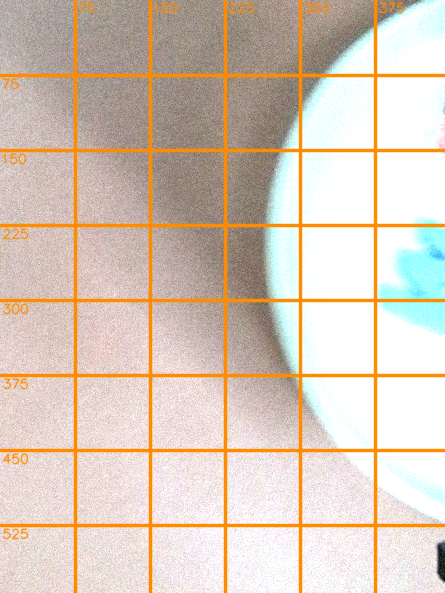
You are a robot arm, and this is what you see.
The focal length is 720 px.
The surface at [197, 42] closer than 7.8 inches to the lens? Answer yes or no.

no

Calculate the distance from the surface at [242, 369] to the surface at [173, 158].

3.3 inches

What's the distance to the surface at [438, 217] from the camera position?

10.7 inches

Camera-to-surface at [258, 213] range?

10.6 inches

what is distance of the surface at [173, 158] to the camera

10.5 inches

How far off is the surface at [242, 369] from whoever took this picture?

10.5 inches

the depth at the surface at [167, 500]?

10.3 inches

